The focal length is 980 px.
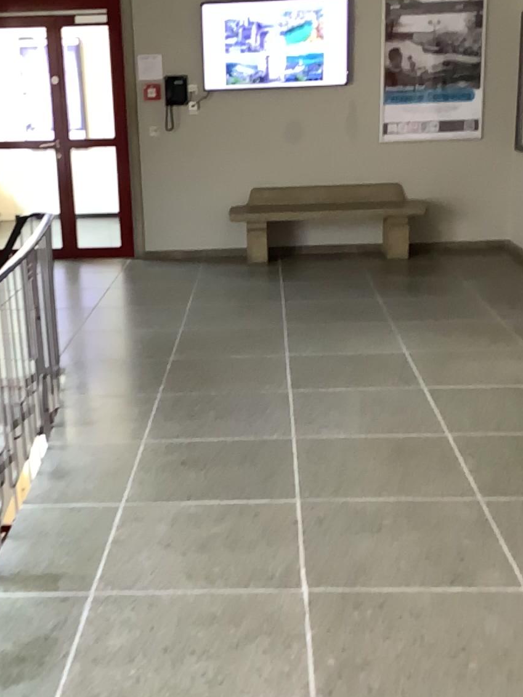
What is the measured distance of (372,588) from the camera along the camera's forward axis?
10.3ft

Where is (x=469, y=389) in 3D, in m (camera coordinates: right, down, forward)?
(1.04, 0.21, 4.99)

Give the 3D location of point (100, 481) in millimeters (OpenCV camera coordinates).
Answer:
(-662, 548, 3996)

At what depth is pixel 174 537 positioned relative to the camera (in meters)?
3.52

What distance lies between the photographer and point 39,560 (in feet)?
11.0

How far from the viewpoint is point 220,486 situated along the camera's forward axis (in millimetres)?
3947

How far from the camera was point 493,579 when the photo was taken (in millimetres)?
3191

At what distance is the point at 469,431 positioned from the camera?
14.6 feet

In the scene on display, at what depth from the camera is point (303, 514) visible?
3683 mm

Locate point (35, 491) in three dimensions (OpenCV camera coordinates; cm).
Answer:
(-91, 58, 392)

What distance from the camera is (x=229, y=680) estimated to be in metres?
2.69

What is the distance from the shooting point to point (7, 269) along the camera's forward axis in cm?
399
